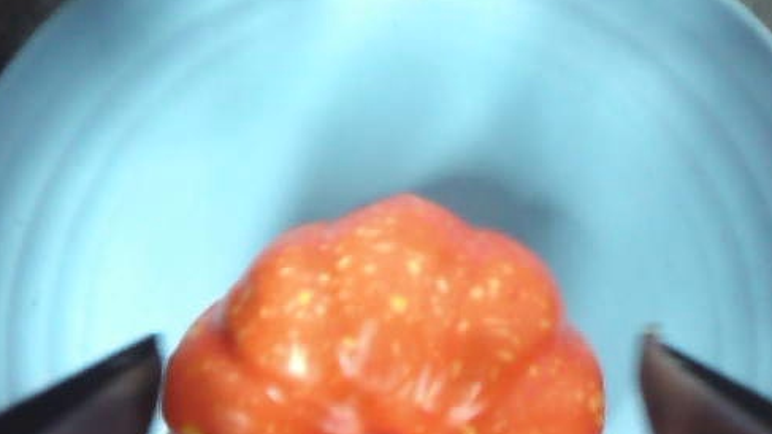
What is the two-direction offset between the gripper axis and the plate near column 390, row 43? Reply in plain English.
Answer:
I'd say 0.003 m to the left and 0.049 m up.
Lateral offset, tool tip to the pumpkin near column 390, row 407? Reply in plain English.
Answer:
Should be 0.002 m to the left.
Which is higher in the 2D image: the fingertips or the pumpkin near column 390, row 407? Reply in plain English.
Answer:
In the 2D image, the fingertips appear higher than the pumpkin near column 390, row 407.
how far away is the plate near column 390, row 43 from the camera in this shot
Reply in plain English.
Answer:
It's 0.172 m away.
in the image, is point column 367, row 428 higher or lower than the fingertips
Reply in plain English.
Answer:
Point column 367, row 428 is lower in the image.
